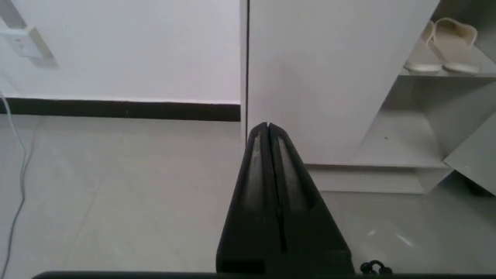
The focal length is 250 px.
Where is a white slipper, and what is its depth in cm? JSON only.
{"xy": [453, 34], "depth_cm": 49.5}
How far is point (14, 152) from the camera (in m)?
0.704
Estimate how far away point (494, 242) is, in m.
0.579
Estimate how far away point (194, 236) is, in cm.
57.9
